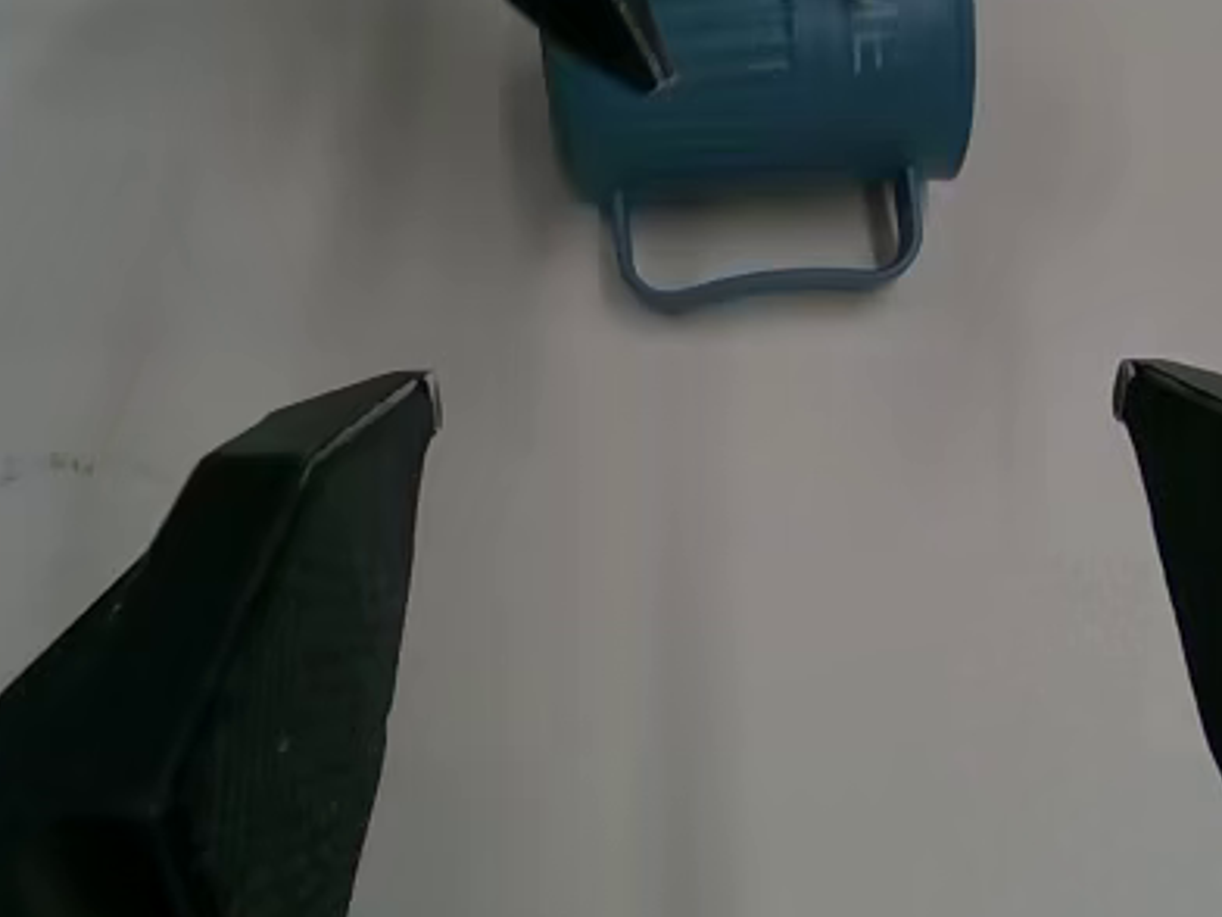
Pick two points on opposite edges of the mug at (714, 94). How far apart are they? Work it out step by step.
Physical size ≈ 8.7 cm
Edge pixels: (553, 114), (974, 62)
Apparent size = √((974 - 553)² + (114 - 62)²) = 424 px
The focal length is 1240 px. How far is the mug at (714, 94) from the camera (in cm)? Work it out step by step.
Distance from the camera = focal length · physical size / apparent size = 1240 · 8.7 / 424 = 25.4 cm
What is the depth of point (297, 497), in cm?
7.2
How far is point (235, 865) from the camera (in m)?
0.061
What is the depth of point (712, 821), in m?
0.232
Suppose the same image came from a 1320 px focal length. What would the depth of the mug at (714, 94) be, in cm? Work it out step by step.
Distance from the camera = focal length · physical size / apparent size = 1320 · 8.7 / 424 = 27.1 cm
